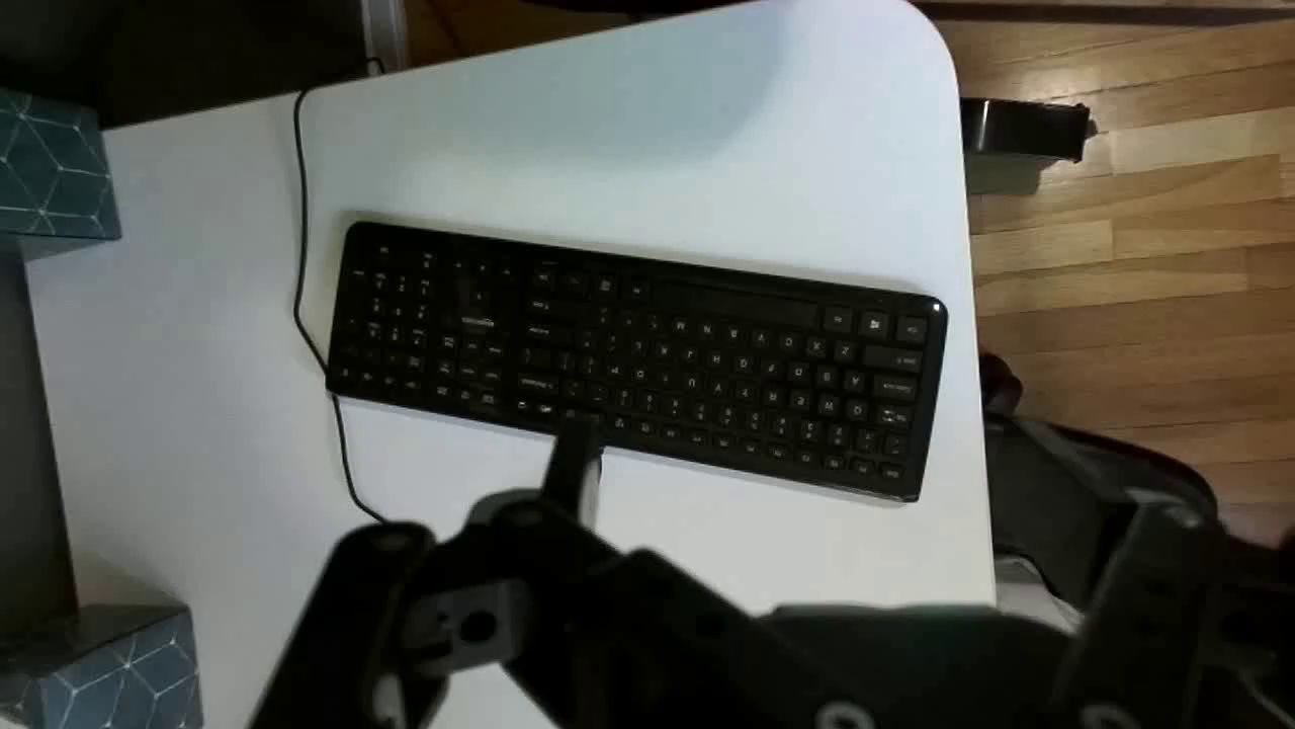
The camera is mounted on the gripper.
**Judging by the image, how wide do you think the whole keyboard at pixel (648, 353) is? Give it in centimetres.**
13.7 cm.

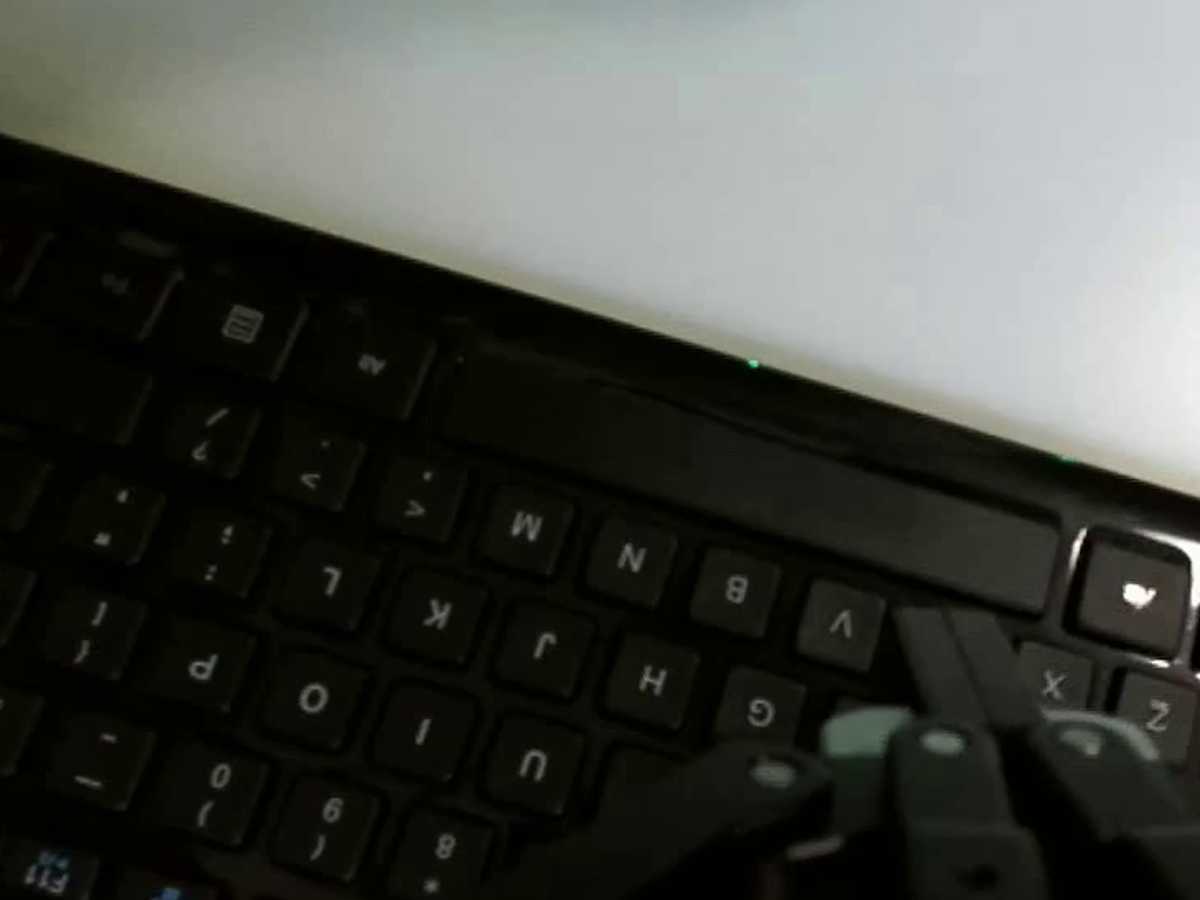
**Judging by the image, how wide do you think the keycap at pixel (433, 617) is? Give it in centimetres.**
1.4 cm.

